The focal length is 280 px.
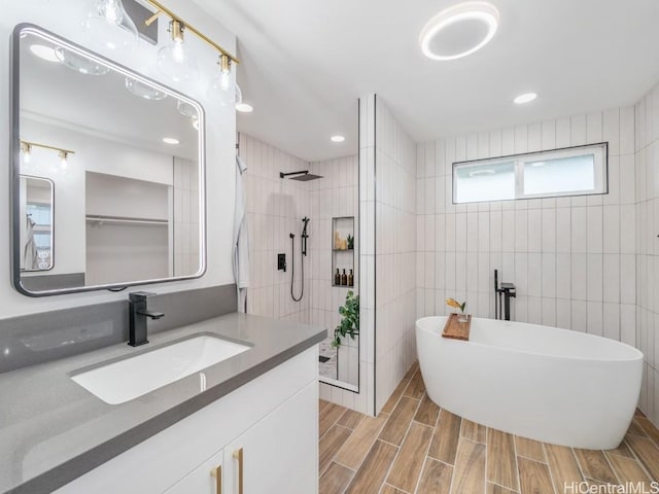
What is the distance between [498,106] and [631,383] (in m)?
2.16

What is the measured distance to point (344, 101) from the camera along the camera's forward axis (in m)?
2.32

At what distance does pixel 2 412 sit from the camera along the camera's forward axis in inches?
24.9

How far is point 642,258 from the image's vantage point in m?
2.25

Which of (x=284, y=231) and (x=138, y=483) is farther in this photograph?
(x=284, y=231)

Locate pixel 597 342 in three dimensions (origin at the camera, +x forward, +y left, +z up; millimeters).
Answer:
(2215, -2111, -750)

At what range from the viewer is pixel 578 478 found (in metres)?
1.59

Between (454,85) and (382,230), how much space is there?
1.18 metres

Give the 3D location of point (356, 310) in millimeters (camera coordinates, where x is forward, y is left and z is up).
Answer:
(2404, -233, -541)

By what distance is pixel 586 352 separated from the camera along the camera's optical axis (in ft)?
7.39

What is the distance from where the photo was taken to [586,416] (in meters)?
1.78

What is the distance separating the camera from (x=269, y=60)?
5.89 ft

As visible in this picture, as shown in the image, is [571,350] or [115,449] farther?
[571,350]

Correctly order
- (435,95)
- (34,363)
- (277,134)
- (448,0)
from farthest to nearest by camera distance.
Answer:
(277,134) → (435,95) → (448,0) → (34,363)

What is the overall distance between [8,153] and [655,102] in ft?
11.9

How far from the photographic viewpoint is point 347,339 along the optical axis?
3.04 metres

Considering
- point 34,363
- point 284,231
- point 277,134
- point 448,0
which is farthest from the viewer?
point 284,231

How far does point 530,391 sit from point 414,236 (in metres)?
1.78

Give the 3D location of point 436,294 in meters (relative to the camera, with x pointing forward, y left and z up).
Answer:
(3.17, -1.20, -0.54)

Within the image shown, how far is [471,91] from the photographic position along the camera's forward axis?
2148 mm

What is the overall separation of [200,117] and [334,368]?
103 inches

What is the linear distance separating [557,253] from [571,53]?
1683mm

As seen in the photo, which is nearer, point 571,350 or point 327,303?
point 571,350
